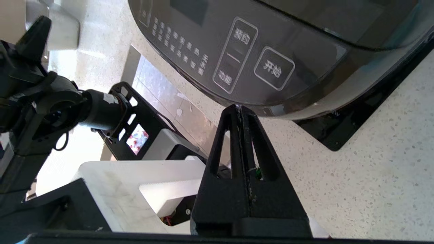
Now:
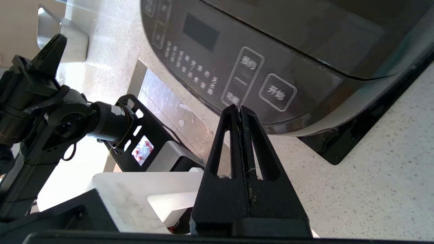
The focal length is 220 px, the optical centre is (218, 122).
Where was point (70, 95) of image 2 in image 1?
[59, 82]
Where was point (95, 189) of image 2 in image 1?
[81, 179]
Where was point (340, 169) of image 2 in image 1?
[340, 155]
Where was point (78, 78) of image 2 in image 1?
[71, 66]
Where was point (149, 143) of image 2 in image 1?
[145, 132]
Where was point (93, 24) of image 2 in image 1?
[83, 9]
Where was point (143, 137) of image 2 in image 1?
[138, 125]
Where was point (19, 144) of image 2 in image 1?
[7, 134]
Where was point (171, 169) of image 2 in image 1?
[166, 158]
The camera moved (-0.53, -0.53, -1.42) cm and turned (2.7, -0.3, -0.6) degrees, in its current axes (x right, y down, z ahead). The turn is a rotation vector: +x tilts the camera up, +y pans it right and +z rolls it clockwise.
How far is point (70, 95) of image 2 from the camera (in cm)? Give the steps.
Same point in image 1: (59, 82)
Lens distortion: small
Without the rotation = (59, 82) rotated by (-2.7, 0.3, 0.6) degrees = (62, 91)
Shift in x = 62 - 70 = -8 px, too small to triangulate
Estimated depth ≈ 41.6 cm
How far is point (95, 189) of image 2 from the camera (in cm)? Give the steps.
Same point in image 1: (81, 179)
Lens distortion: small
Without the rotation = (81, 179) rotated by (-2.7, 0.3, 0.6) degrees = (80, 189)
Shift in x = 80 - 95 = -15 px
Pixels from centre = 80 - 218 = -138 px
Depth = (focal length × move right - pixels from centre × move ahead) / shift = (220 × (-0.53) - (-138) × (-1.42)) / (-15) = (-116.6 - 195.96) / (-15) = -312.56 / (-15) = 20.8 cm
